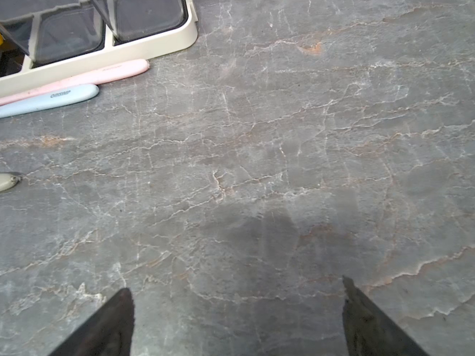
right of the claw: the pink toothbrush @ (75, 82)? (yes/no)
no
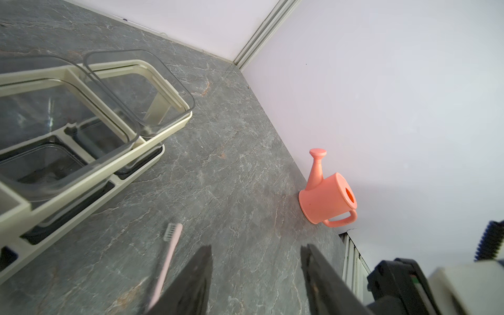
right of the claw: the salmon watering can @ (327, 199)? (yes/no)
yes
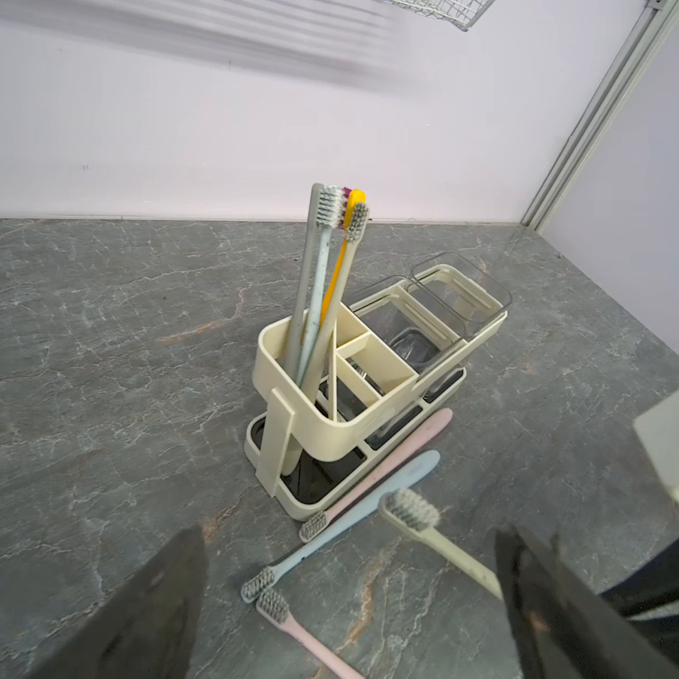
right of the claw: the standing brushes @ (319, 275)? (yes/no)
no
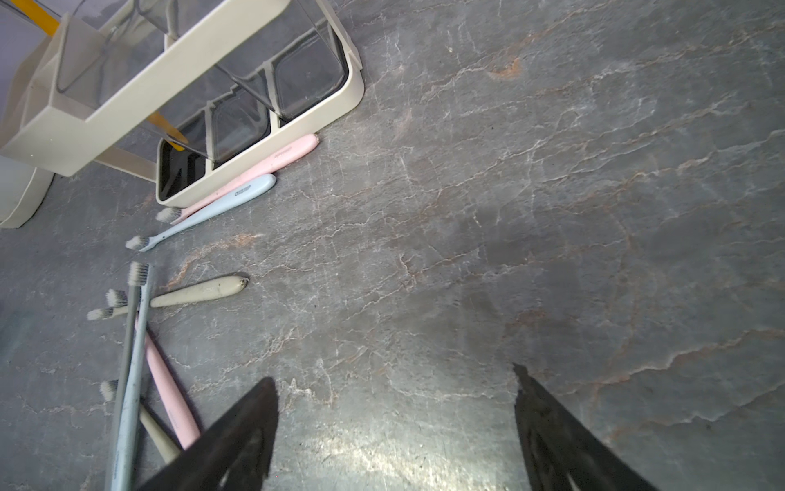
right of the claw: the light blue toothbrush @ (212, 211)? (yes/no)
no
